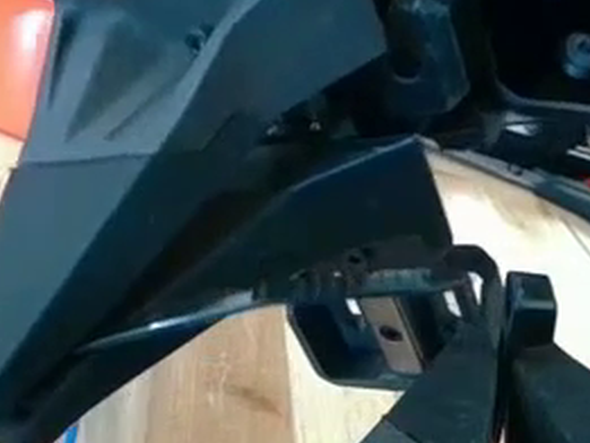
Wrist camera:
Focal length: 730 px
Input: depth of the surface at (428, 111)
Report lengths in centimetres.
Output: 13.3 cm
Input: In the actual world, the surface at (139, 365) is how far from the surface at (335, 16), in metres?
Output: 0.058 m
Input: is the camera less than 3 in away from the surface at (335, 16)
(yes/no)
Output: No
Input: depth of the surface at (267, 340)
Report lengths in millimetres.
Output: 259 mm
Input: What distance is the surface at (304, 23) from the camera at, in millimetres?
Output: 112 mm
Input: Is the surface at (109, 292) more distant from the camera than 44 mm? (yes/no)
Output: Yes
